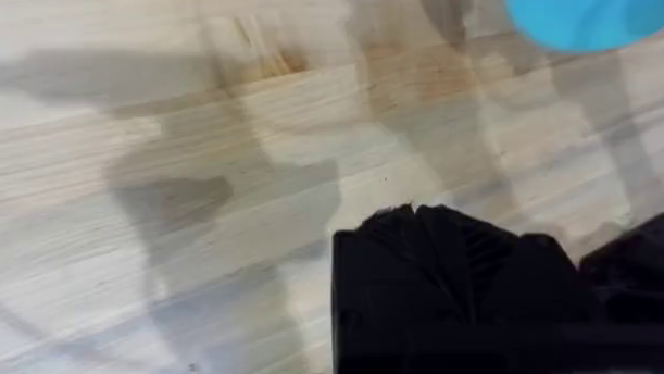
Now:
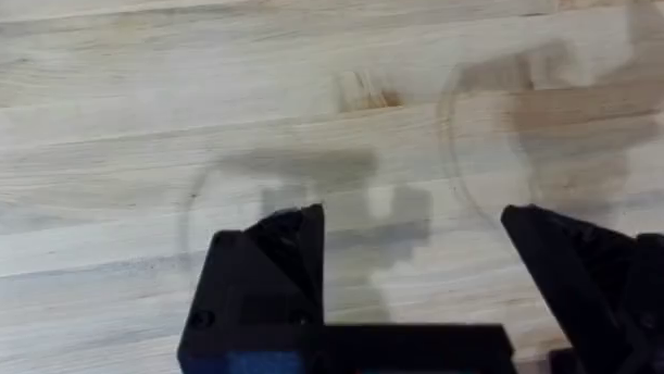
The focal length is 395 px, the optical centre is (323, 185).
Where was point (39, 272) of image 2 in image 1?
out of view
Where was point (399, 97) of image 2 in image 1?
[304, 57]
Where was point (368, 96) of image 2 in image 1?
[260, 58]
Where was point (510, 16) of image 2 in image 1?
out of view
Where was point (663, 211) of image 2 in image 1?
[576, 166]
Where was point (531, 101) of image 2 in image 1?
[464, 53]
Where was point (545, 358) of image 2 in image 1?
hidden
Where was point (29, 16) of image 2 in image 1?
out of view
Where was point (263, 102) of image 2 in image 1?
[72, 81]
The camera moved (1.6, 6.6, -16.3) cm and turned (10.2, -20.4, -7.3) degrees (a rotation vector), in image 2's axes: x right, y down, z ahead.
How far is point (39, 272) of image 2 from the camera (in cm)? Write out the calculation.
Same point in image 1: out of view, so can't triangulate
Depth by eye ~ 43.9 cm
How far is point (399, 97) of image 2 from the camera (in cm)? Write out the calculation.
Same point in image 1: (304, 57)
Lens distortion: small
Corrected for the turn = (304, 57) rotated by (-10.2, 20.4, 7.3) degrees = (459, 135)
Disparity in x = 459 - 399 = 60 px
Pixels from centre = 459 - 323 = 136 px
Depth = (focal length * move right - pixels from centre * move ahead) / disparity = (395 * 1.6 - 136 * (-16.3)) / 60 = (632 - (-2216.8)) / 60 = 2848.8 / 60 = 47.5 cm
